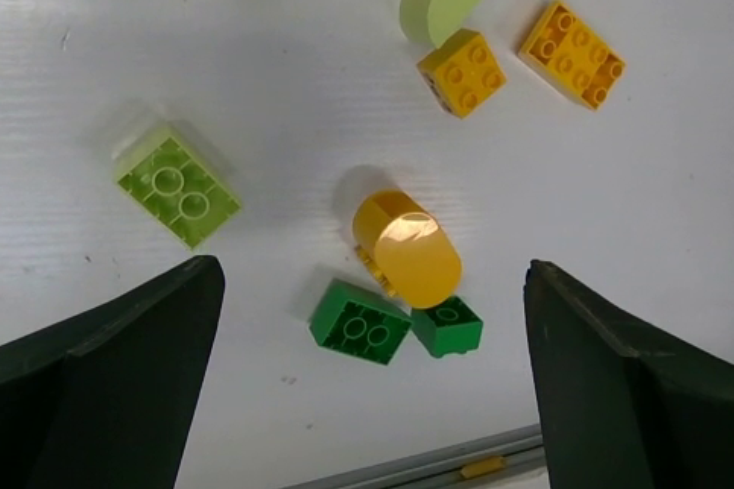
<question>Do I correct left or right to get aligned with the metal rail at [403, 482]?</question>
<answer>Right.</answer>
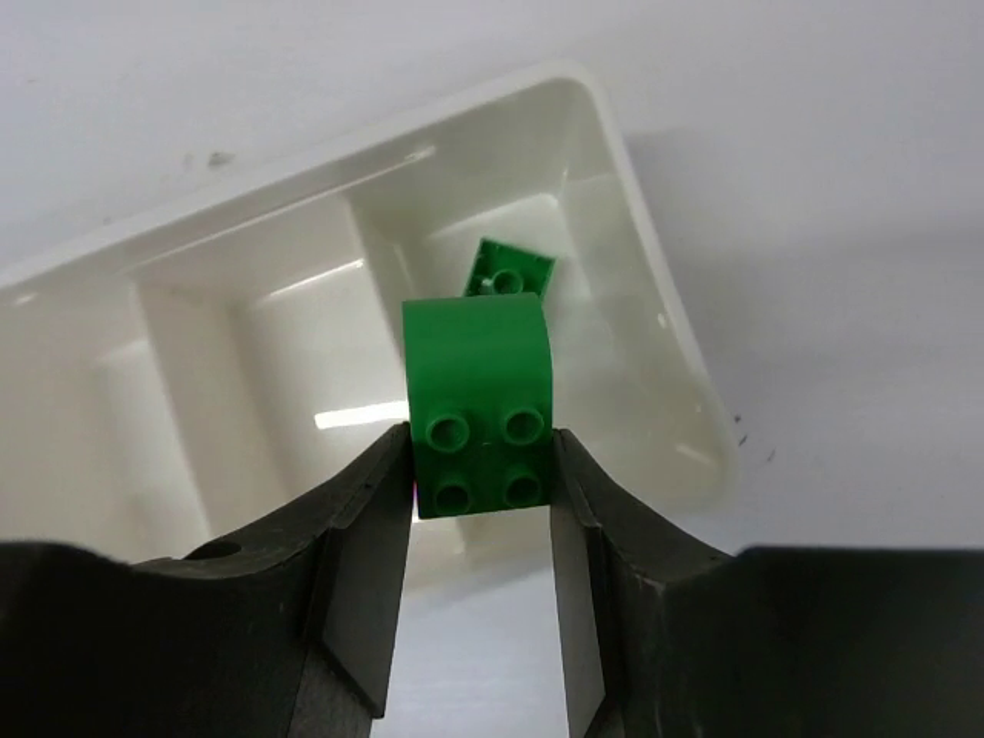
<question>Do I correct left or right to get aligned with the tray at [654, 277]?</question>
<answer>Right.</answer>
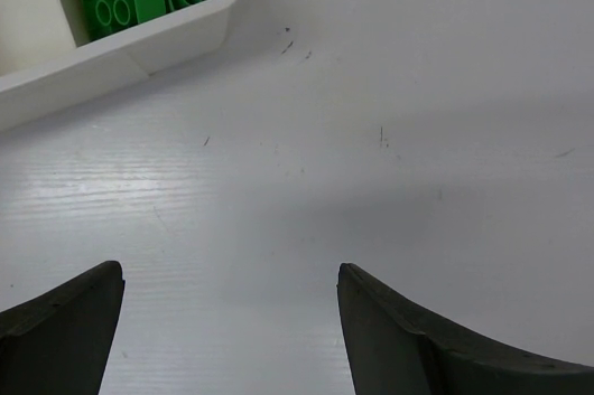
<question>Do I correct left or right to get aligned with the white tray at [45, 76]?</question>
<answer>Left.</answer>
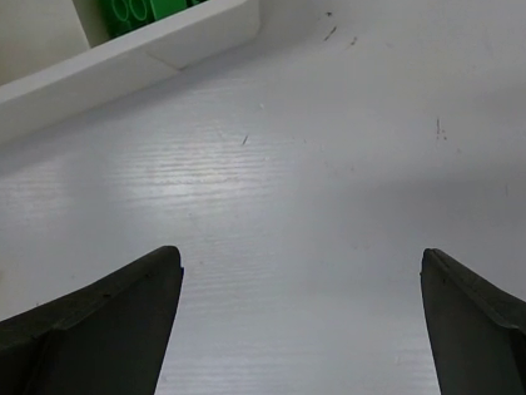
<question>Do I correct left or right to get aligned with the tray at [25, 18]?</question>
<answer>Left.</answer>
